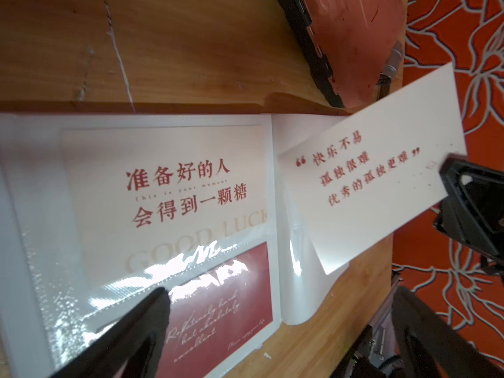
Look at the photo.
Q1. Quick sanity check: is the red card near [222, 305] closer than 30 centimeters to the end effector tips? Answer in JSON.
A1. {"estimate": true}

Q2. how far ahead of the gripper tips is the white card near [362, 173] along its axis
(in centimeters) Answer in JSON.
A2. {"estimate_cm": 9.1}

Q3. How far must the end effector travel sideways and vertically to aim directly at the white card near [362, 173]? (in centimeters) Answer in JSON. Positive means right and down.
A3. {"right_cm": 6.3, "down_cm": -0.9}

